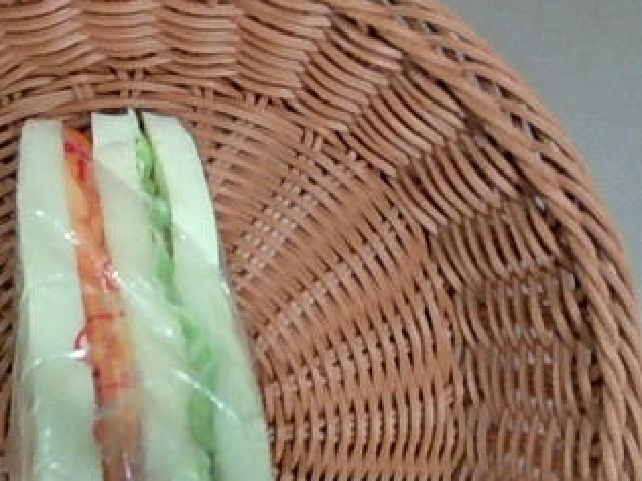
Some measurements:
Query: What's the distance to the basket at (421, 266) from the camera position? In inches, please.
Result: 10.1 inches
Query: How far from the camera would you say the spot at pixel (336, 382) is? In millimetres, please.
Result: 251 millimetres
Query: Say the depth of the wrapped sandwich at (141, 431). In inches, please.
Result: 5.9 inches
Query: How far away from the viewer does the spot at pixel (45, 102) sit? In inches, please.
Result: 8.7 inches
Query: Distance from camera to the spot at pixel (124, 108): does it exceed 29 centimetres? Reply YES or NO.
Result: NO
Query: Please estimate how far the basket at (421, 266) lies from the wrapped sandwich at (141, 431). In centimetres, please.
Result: 12.7 centimetres
